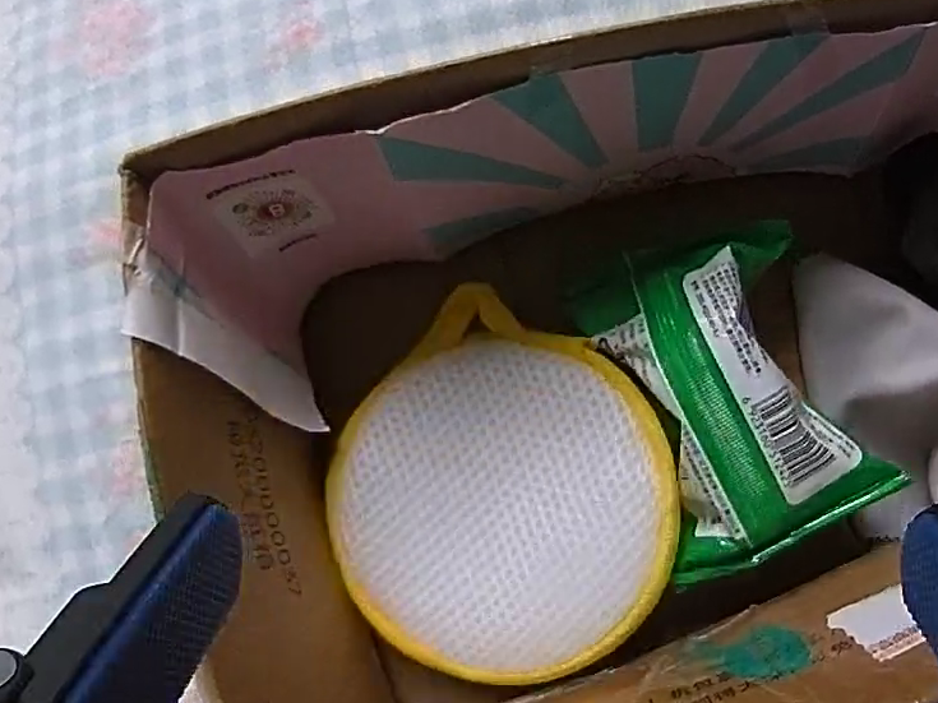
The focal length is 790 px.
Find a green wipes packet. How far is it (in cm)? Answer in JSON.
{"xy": [768, 471], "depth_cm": 20.8}
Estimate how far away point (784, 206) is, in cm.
26.8
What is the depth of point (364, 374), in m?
0.249
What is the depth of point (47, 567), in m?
0.237
